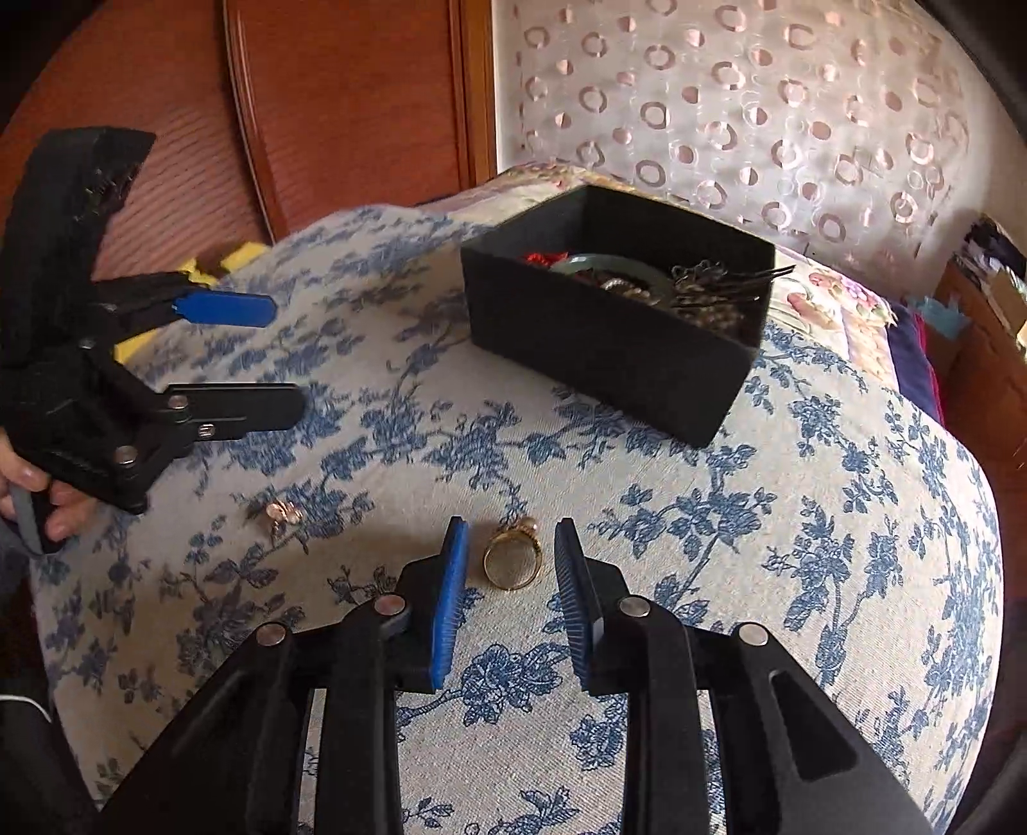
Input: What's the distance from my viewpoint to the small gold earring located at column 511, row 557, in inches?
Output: Its depth is about 5.1 inches.
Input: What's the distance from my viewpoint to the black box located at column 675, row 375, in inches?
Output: Its depth is about 5.4 inches.
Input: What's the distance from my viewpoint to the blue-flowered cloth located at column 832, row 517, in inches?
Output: Its depth is about 5.1 inches.
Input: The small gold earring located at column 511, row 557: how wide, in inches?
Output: Close to 0.8 inches.
